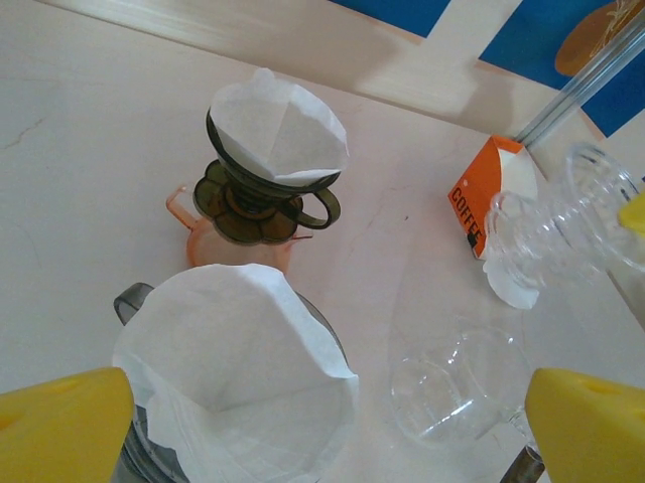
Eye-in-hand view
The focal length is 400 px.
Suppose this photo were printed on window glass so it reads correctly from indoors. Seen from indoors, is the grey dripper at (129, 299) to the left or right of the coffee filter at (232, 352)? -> Left.
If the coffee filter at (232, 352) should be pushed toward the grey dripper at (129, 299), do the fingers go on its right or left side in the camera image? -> Right.
